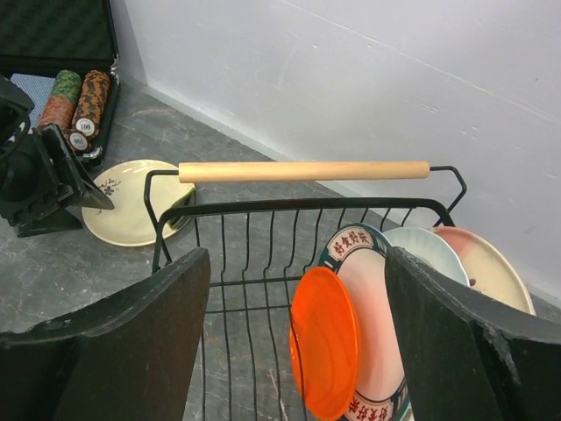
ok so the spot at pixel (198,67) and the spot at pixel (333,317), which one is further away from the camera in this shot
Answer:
The spot at pixel (198,67).
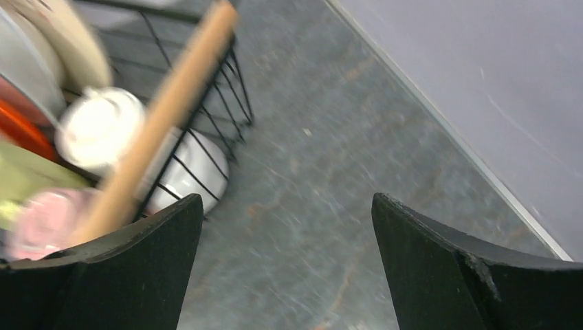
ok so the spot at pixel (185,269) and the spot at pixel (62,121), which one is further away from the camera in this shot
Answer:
The spot at pixel (62,121).
